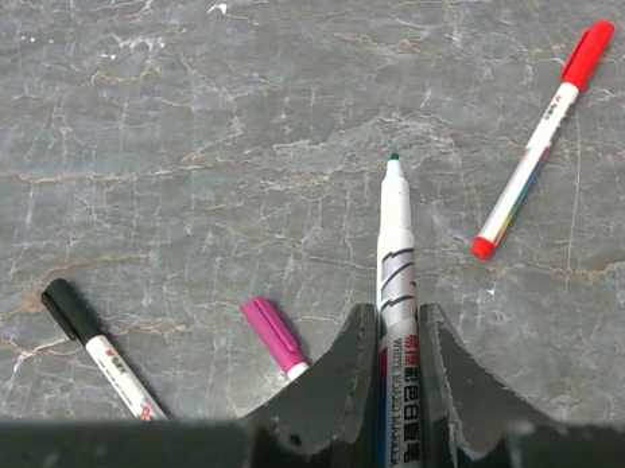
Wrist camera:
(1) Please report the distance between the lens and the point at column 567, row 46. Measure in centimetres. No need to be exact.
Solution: Looks like 29 centimetres.
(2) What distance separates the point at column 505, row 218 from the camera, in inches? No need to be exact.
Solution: Around 10 inches.
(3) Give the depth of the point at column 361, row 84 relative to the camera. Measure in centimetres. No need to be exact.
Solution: The point at column 361, row 84 sits about 32 centimetres away.
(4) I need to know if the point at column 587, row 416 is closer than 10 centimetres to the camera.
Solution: no
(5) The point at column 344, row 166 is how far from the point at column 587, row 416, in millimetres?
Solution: Looks like 169 millimetres.
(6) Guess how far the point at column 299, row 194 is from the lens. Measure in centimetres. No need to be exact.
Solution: Roughly 31 centimetres.
